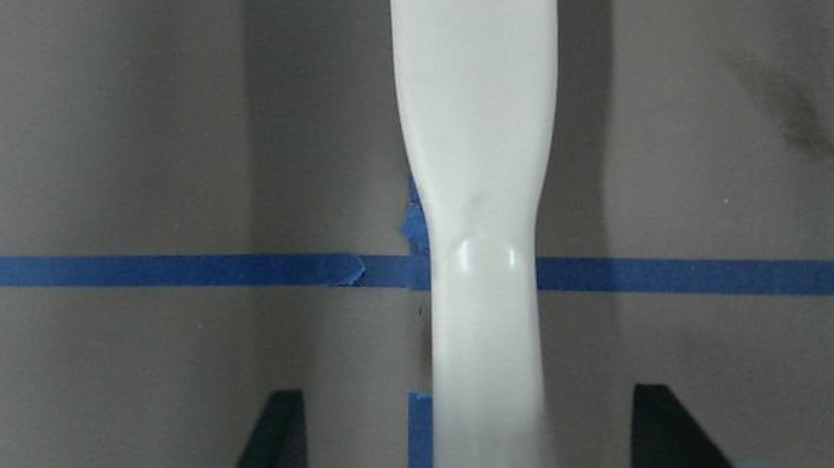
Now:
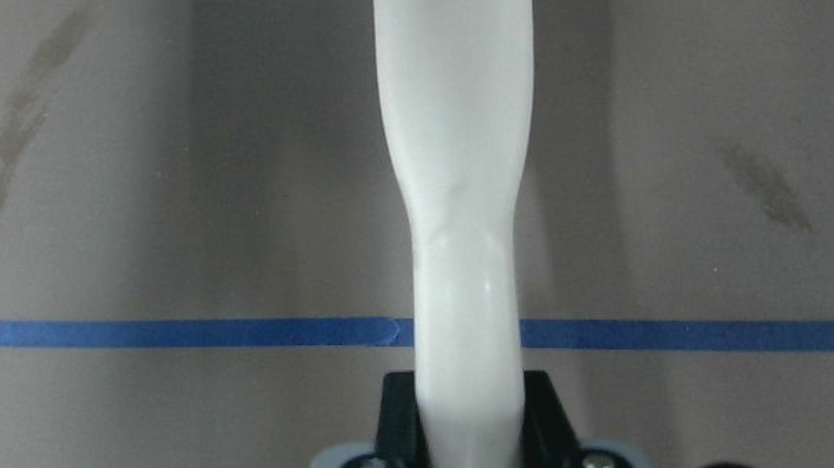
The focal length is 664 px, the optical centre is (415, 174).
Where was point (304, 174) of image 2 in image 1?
[261, 90]
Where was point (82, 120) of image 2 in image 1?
[11, 28]
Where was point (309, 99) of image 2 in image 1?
[267, 4]
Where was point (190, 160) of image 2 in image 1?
[132, 74]
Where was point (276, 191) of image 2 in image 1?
[228, 110]
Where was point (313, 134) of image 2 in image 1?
[271, 45]
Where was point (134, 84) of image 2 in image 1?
out of view
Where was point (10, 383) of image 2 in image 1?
out of view
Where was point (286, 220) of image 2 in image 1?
[239, 142]
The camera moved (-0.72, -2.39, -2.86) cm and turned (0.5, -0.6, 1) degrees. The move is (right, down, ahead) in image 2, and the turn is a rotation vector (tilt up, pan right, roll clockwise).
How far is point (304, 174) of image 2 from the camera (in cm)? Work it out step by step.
Same point in image 1: (261, 90)
Lens distortion: small
Corrected for the turn = (261, 90) rotated by (-0.5, 0.6, -1) degrees = (267, 99)
Shift in y = 99 − 174 = -75 px
Pixels from centre = 99 − 174 = -75 px
Depth = (focal length × move down − pixels from centre × move ahead) / shift = (664 × (-2.39) − (-75) × (-2.86)) / (-75) = (-1586.96 − 214.5) / (-75) = -1801.46 / (-75) = 24.0 cm
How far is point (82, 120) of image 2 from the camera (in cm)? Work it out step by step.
Same point in image 1: (11, 28)
Lens distortion: small
Corrected for the turn = (11, 28) rotated by (-0.5, 0.6, -1) degrees = (19, 42)
Shift in y = 42 − 120 = -78 px
Pixels from centre = 42 − 174 = -132 px
Depth = (focal length × move down − pixels from centre × move ahead) / shift = (664 × (-2.39) − (-132) × (-2.86)) / (-78) = (-1586.96 − 377.52) / (-78) = -1964.48 / (-78) = 25.2 cm
